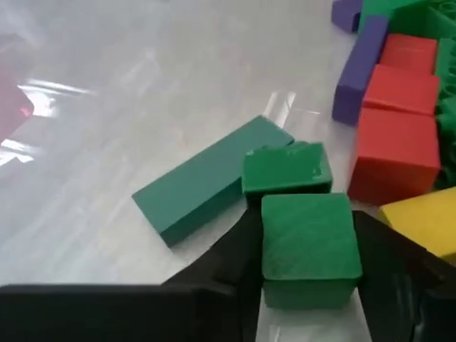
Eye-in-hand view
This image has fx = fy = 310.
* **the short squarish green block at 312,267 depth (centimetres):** 8.8
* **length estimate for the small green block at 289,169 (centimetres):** 3.1
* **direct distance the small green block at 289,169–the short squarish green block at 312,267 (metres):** 0.036
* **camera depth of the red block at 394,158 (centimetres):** 11.6
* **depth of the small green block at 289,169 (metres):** 0.110
